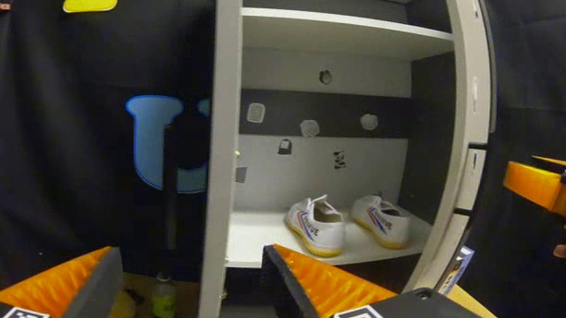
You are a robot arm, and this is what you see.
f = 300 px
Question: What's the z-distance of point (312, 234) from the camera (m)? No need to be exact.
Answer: approx. 0.53m

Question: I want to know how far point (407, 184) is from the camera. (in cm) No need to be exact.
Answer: approx. 76cm

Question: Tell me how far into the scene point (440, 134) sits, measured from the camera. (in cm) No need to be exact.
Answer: approx. 62cm

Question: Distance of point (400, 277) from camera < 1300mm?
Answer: yep

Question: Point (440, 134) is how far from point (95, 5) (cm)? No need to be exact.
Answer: approx. 100cm

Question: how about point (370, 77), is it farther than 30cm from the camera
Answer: yep

